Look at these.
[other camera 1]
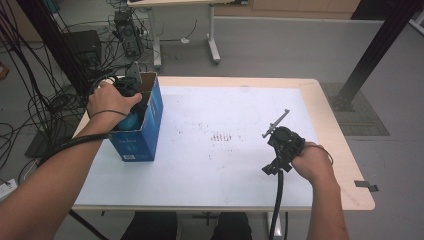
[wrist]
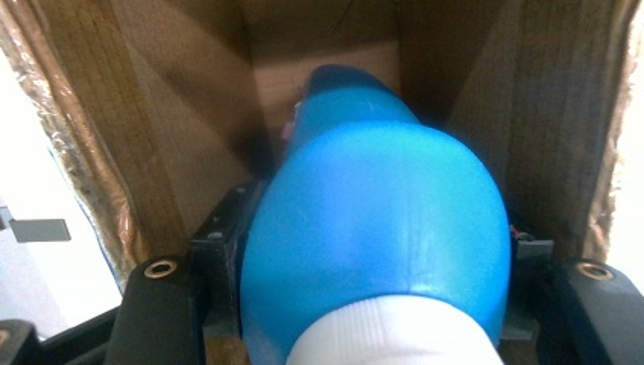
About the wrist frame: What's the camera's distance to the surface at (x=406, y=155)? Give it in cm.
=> Around 6.4 cm
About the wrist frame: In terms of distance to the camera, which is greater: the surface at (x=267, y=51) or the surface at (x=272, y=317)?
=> The surface at (x=267, y=51)
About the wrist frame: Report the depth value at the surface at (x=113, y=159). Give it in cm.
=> Around 6.8 cm
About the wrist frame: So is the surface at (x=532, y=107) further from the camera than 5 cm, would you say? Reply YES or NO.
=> YES
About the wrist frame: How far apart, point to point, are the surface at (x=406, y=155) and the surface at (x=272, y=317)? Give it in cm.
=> Around 4.0 cm
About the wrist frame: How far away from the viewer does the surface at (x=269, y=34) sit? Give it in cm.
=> Around 20.0 cm
